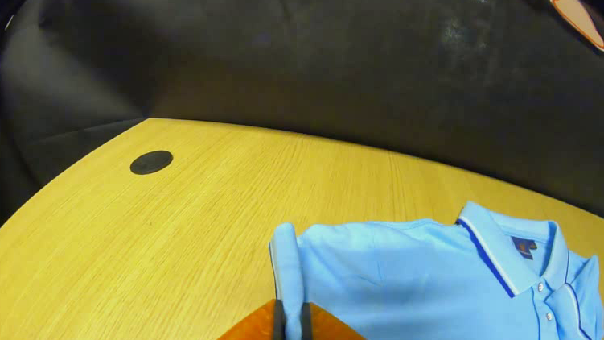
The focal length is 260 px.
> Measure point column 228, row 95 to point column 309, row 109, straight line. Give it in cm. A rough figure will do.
11 cm
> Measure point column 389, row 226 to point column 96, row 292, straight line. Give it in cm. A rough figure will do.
23 cm
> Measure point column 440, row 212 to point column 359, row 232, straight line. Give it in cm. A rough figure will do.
10 cm
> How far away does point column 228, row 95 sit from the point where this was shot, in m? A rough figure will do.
0.31 m
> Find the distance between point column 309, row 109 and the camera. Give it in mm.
306 mm
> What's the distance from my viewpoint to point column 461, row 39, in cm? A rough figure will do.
20 cm
